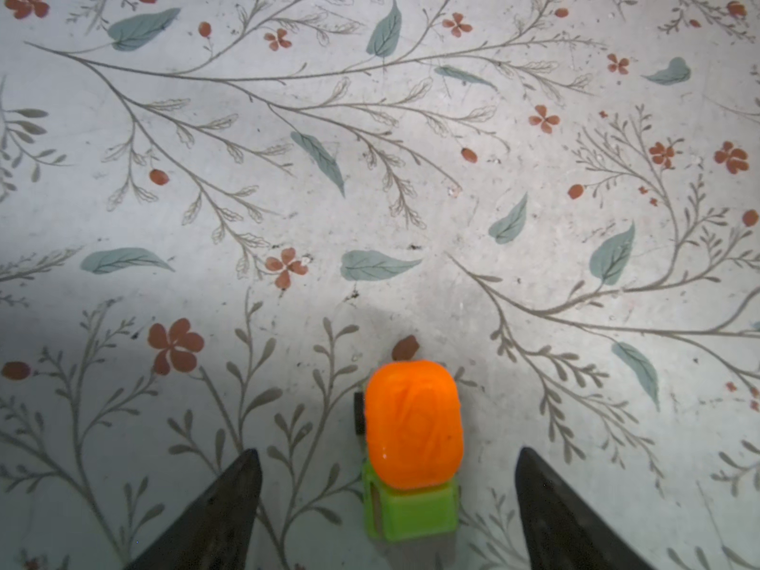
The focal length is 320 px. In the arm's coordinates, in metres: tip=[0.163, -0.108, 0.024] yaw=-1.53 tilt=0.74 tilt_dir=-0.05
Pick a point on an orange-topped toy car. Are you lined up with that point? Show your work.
Orange-topped toy car: at (407, 408)
Spot straight below the gripper: (384, 469)
Offset right in the image: about 0.005 m
Offset up in the image: about 0.018 m
Image right, in the arm's axes = (cos(yaw), sin(yaw)) = (cos(-1.53), sin(-1.53)) = (0.041, -0.999)
Image up, in the arm's axes = (-sin(yaw), cos(yaw)) = (0.999, 0.041)
Move = offset right * image right + offset up * image up = 0.005 * (0.041, -0.999) + 0.018 * (0.999, 0.041) = (0.018, -0.004) m
Goal = tip + move = (0.163, -0.108) + (0.018, -0.004) = (0.181, -0.112) m
Length of the move = sqrt(0.018^2 + (-0.004)^2) = 0.018 m
Lined up (within 0.02 m)? 0.018 < 0.02, so yes
